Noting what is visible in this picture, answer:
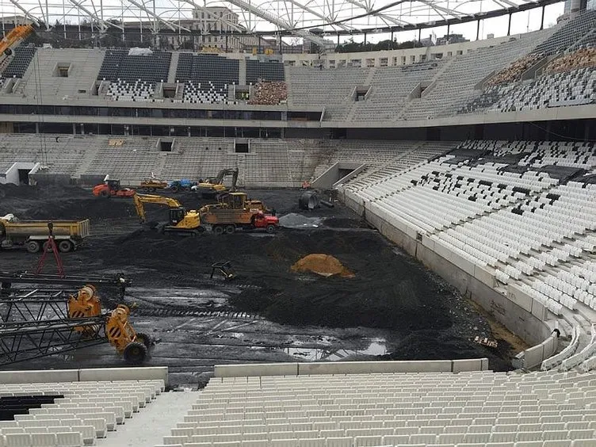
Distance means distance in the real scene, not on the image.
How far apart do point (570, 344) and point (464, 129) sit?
104ft

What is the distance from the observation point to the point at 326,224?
29.0 m

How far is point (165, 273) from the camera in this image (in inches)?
776

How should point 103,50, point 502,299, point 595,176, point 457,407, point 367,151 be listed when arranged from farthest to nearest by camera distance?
point 103,50
point 367,151
point 595,176
point 502,299
point 457,407

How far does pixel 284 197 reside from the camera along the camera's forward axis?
38719mm

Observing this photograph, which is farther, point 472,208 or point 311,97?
point 311,97

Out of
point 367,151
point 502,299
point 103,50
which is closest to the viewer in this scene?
point 502,299

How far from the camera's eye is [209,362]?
1255cm

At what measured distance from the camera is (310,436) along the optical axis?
18.7ft

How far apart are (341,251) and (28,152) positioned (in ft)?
116

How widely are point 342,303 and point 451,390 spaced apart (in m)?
7.93

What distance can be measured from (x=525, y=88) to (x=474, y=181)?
881cm

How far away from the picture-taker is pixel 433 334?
46.5ft

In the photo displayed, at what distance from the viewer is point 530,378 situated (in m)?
9.60

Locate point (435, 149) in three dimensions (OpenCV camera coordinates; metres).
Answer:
(11.03, -5.94, 39.31)

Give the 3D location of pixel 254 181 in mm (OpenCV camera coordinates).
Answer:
(-3870, -3728, 43906)

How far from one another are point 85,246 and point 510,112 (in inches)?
988

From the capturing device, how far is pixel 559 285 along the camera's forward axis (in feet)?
48.5

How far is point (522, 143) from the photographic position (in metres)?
30.9

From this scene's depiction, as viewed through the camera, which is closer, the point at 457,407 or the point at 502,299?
the point at 457,407

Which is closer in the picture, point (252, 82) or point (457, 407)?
point (457, 407)

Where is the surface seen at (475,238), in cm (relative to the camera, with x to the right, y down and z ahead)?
(741, 64, 2041)

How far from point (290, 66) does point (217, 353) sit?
49.5 meters
